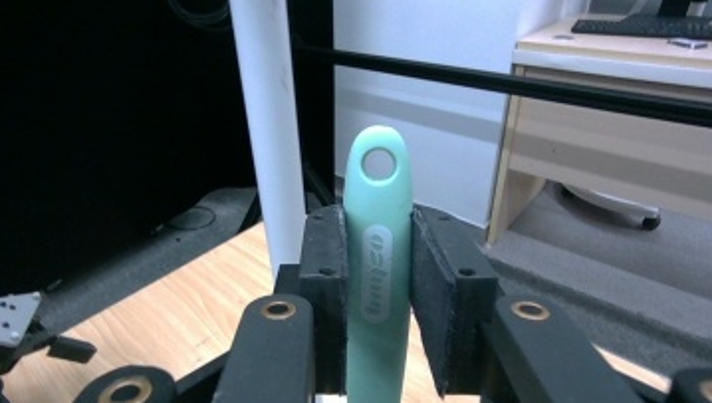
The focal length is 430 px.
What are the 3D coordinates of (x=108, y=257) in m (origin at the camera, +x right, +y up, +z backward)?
(-0.916, -0.205, -1.548)

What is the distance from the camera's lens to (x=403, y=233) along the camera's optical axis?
0.108 meters

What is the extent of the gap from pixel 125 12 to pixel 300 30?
0.575m

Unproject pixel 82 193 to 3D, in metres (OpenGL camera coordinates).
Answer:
(-0.906, 0.026, -1.388)

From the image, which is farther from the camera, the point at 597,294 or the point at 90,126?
the point at 597,294

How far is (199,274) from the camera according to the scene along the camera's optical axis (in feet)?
1.998

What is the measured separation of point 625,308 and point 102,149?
5.781ft

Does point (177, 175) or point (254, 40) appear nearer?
point (254, 40)

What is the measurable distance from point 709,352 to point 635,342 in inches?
7.10

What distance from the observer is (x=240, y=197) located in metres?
1.995

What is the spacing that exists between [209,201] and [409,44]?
111.9 cm

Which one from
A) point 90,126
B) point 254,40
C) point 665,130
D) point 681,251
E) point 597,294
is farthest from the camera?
point 681,251

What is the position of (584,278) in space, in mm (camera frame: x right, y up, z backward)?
(782, -267, -1495)

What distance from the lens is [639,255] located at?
63.05 inches

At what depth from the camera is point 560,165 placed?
139.8 cm

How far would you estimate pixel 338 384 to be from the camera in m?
0.081

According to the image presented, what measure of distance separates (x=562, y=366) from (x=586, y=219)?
1985 mm

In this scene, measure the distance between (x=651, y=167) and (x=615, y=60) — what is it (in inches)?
12.72

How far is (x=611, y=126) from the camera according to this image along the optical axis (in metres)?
1.262

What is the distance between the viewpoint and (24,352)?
0.388 metres

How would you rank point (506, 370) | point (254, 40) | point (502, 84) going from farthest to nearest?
point (502, 84) > point (254, 40) > point (506, 370)

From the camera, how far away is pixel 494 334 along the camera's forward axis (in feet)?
0.231

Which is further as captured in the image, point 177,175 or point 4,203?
point 177,175
